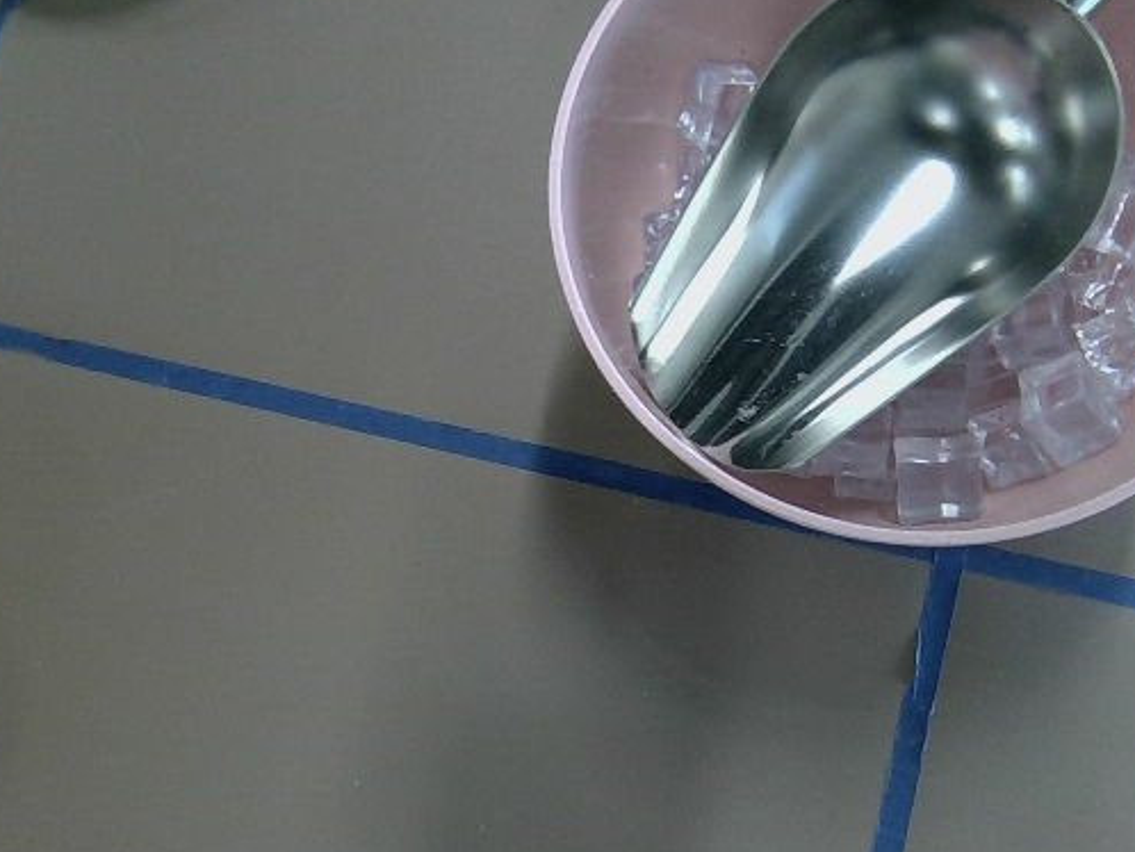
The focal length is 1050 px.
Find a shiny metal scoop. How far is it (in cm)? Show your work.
Position in the image: (919, 158)
Endpoints: (766, 78), (1005, 316)
Size in pixels = √((1005 - 766)² + (316 - 78)²) = 337 px
Actual size ≈ 9.6 cm
Distance = focal length × actual size / size in pixels = 1050 × 9.6 / 337 = 29.9 cm
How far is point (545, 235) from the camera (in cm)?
38.8
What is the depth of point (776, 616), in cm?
36.1
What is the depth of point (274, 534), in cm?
37.8
